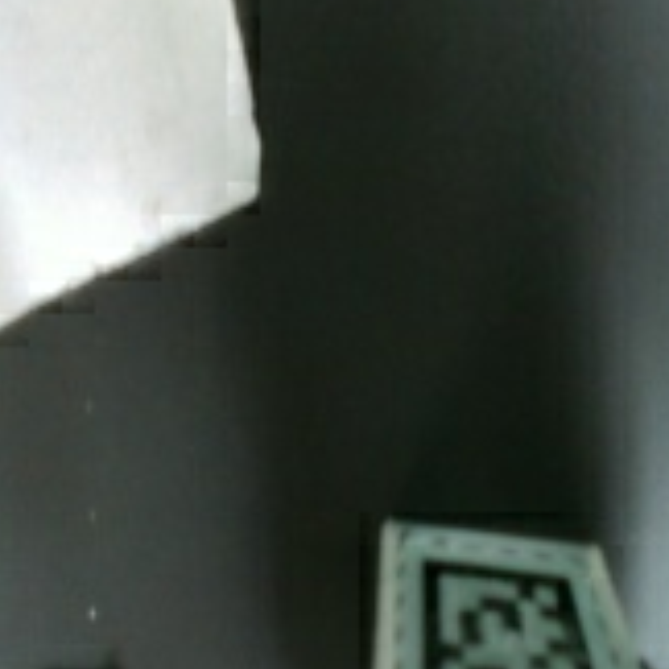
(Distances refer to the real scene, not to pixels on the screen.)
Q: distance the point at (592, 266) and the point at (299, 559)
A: 5.0 centimetres.
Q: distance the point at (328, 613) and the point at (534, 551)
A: 3.2 centimetres.
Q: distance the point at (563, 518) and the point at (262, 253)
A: 5.0 centimetres.
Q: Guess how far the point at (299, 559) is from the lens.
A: 10.3 centimetres.
